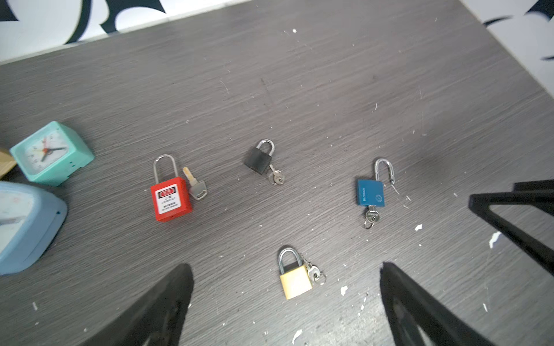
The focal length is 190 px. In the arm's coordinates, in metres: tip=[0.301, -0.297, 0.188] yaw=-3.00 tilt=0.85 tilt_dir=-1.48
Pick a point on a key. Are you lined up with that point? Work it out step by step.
Key: at (371, 214)
Spot straight below the gripper: (275, 258)
Offset right in the picture ≈ 0.135 m
Offset up in the picture ≈ 0.053 m
Picture right, in the arm's axes = (cos(yaw), sin(yaw)) = (cos(-3.00), sin(-3.00)) = (-0.990, -0.141)
Picture up, in the arm's axes = (-sin(yaw), cos(yaw)) = (0.141, -0.990)
Move = offset right × picture right + offset up × picture up = 0.135 × (-0.990, -0.141) + 0.053 × (0.141, -0.990) = (-0.126, -0.072) m
Goal = tip + move = (0.301, -0.297) + (-0.126, -0.072) = (0.175, -0.369) m
Distance to move = √((-0.126)² + (-0.072)²) = 0.145 m
Lined up (within 0.02 m)? 0.145 ≥ 0.02, so no
